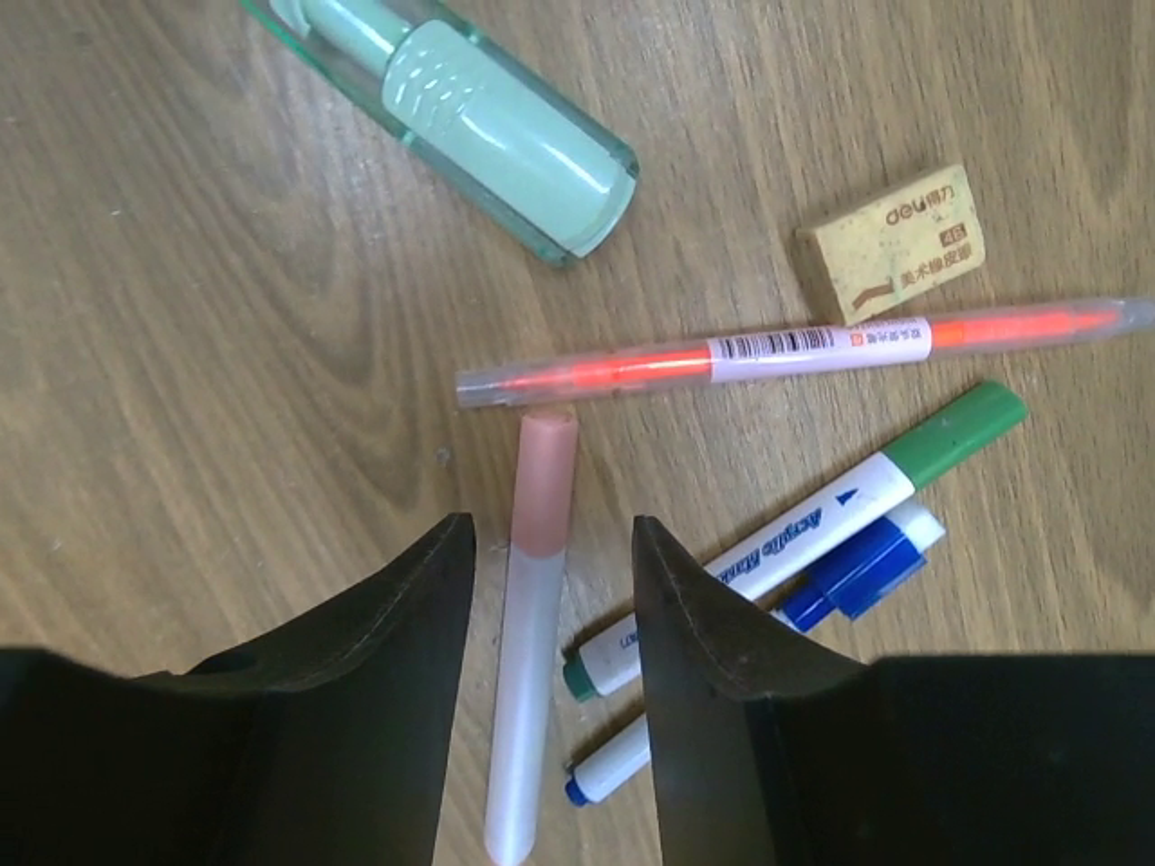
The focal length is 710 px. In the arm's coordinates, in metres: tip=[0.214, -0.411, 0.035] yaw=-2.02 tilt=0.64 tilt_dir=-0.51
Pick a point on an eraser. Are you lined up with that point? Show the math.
Eraser: pixel (879, 253)
Going straight down, the gripper lands at: (551, 513)
Gap right in the image ≈ 0.067 m
Gap up in the image ≈ 0.057 m
Image right, in the arm's axes = (cos(yaw), sin(yaw)) = (cos(-2.02), sin(-2.02)) = (-0.434, -0.901)
Image up, in the arm's axes = (-sin(yaw), cos(yaw)) = (0.901, -0.434)
Move = gap right × image right + gap up × image up = 0.067 × (-0.434, -0.901) + 0.057 × (0.901, -0.434) = (0.022, -0.085) m
New position = tip + move = (0.214, -0.411) + (0.022, -0.085) = (0.236, -0.496) m
Length of the move = √(0.022² + (-0.085)²) = 0.088 m
Lined up (within 0.02 m)? 0.088 ≥ 0.02, so no
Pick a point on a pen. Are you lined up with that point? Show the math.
Pen: pixel (905, 341)
Going straight down, the gripper lands at: (551, 513)
Gap right in the image ≈ 0.076 m
Gap up in the image ≈ 0.039 m
Image right, in the arm's axes = (cos(yaw), sin(yaw)) = (cos(-2.02), sin(-2.02)) = (-0.434, -0.901)
Image up, in the arm's axes = (-sin(yaw), cos(yaw)) = (0.901, -0.434)
Move = gap right × image right + gap up × image up = 0.076 × (-0.434, -0.901) + 0.039 × (0.901, -0.434) = (0.002, -0.085) m
New position = tip + move = (0.214, -0.411) + (0.002, -0.085) = (0.216, -0.496) m
Length of the move = √(0.002² + (-0.085)²) = 0.085 m
Lined up (within 0.02 m)? 0.085 ≥ 0.02, so no
